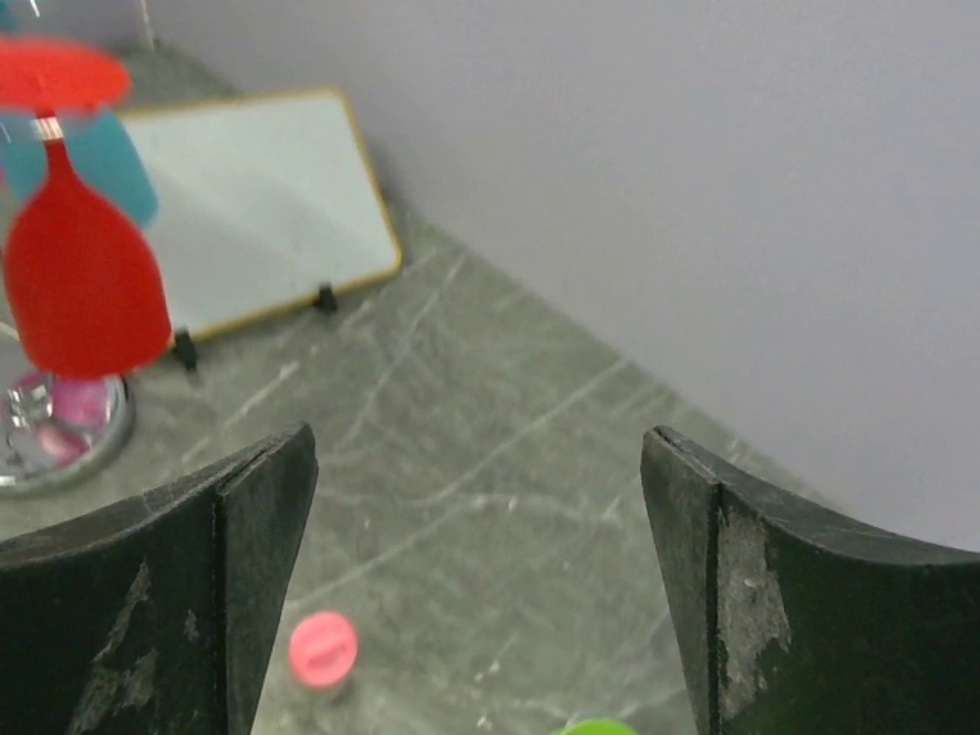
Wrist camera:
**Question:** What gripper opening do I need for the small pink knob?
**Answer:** 4.1 centimetres

